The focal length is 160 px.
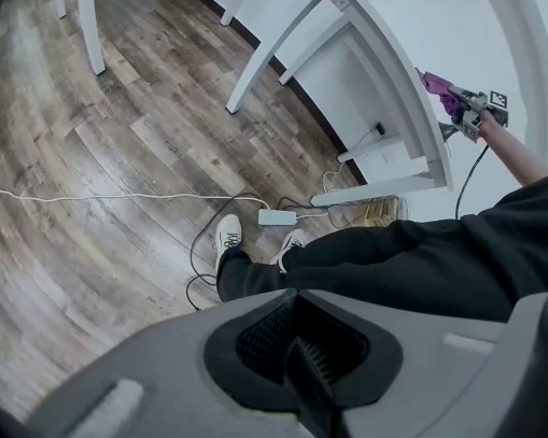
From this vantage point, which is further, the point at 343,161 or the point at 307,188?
the point at 343,161

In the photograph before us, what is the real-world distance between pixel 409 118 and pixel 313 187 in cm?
69.7

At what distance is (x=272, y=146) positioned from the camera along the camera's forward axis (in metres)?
0.879

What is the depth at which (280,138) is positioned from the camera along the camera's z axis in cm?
90.8

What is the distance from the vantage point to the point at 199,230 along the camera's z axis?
67.3 cm

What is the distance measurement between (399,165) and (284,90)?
0.989 meters

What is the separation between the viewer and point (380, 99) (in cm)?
69.2

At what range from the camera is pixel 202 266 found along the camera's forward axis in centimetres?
67.0

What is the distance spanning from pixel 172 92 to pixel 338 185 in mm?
1189

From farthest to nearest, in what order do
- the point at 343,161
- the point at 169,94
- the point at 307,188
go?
the point at 343,161
the point at 307,188
the point at 169,94

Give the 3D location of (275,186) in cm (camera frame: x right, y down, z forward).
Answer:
(0.4, -17.6, 87.3)

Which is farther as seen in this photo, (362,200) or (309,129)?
(362,200)

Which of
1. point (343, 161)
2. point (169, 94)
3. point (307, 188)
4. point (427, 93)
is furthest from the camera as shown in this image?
point (343, 161)

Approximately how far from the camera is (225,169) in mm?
739

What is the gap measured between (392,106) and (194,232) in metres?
0.874

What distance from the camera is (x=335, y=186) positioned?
1.135 m

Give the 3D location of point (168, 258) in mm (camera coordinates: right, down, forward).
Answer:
(-426, 161, 602)

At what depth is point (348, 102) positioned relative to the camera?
831mm

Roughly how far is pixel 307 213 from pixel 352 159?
0.634 m

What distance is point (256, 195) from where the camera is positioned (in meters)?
0.816

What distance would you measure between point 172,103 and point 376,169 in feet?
4.549

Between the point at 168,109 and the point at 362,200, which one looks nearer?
the point at 168,109

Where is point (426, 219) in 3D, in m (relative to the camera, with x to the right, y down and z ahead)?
(1.373, 0.016, 1.104)
